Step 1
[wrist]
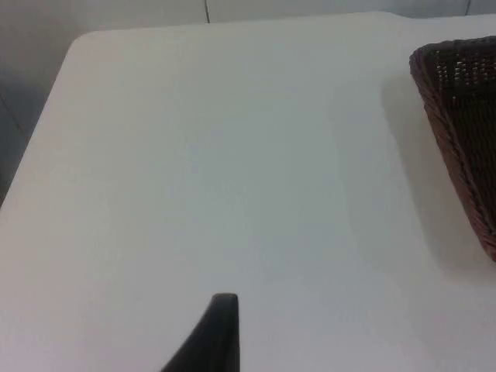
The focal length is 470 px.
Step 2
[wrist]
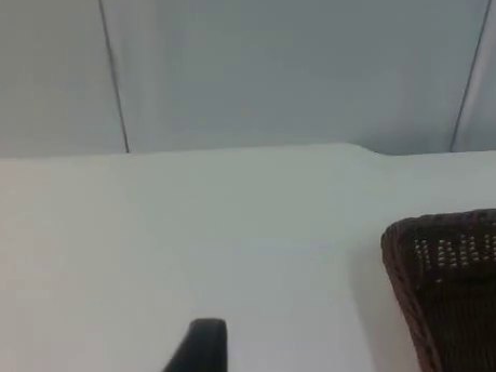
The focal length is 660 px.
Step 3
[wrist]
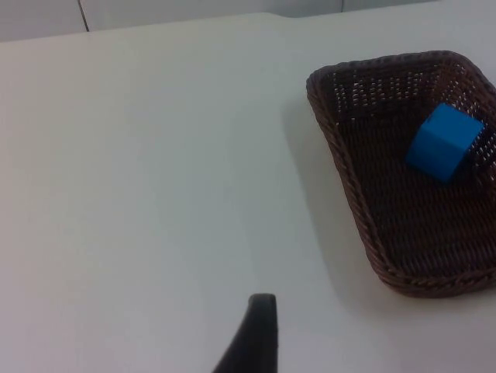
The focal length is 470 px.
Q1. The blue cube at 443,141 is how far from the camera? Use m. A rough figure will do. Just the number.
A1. 0.47

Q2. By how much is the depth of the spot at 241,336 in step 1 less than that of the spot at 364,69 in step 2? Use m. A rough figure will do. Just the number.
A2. 0.32

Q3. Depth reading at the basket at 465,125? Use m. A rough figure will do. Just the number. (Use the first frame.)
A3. 0.54

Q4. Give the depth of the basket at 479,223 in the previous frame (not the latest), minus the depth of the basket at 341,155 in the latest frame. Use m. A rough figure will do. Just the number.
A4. 0.17

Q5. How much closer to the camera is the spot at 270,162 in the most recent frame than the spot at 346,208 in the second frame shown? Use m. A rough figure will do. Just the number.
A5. 0.18

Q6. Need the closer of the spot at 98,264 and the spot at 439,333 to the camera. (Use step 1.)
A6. spot at 439,333

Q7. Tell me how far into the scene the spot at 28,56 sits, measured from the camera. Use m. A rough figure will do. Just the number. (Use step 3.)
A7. 0.67

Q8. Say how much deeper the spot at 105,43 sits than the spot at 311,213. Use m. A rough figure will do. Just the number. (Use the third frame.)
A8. 0.20

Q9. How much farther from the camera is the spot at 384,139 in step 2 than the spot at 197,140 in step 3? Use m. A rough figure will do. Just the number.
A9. 0.25

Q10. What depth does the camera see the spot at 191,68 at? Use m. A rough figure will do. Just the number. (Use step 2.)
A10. 0.71

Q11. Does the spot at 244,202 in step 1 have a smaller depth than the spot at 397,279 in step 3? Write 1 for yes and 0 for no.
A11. 0

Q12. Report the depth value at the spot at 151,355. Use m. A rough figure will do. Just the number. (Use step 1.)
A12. 0.41

